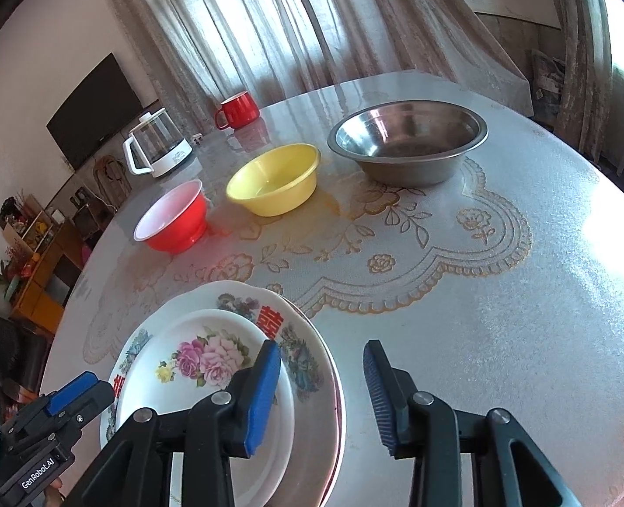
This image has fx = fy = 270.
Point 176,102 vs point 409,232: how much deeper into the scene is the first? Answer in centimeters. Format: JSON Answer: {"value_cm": 127.5}
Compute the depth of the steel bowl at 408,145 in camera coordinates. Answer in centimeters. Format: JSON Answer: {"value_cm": 29.3}
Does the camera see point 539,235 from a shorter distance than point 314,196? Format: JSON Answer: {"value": true}
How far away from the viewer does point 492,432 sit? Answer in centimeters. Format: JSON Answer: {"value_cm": 5.2}
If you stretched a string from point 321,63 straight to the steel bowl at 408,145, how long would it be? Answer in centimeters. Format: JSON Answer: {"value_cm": 159.2}
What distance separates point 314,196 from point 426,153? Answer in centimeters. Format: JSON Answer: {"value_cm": 14.3}
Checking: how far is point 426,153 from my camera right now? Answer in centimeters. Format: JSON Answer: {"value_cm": 28.3}
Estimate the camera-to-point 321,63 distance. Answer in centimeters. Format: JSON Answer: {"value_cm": 143.1}
